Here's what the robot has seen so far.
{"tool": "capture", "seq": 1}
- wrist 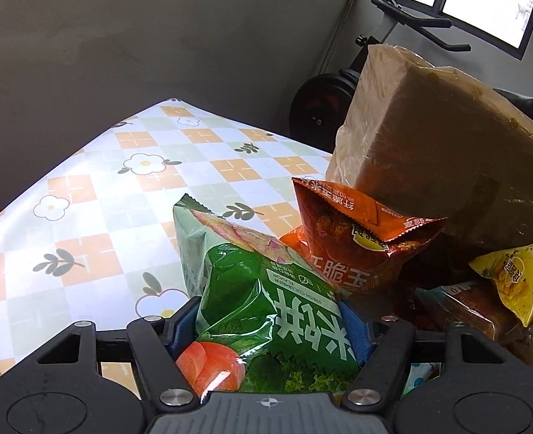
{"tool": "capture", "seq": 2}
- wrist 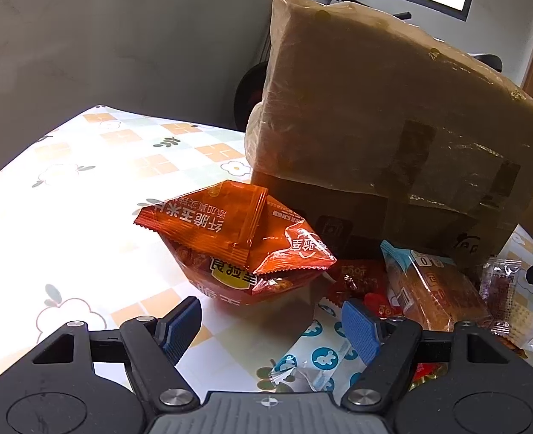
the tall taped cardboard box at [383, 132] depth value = 22.3 centimetres
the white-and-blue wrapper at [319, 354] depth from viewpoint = 18.4 centimetres
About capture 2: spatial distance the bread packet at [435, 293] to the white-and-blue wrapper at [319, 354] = 10.0 centimetres
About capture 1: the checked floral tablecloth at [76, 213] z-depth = 28.5 centimetres
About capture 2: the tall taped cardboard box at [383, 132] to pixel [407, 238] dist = 11.2 centimetres
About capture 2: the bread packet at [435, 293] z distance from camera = 21.0 centimetres
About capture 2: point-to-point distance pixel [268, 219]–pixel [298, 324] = 8.9 centimetres
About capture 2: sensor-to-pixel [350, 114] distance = 21.8 centimetres
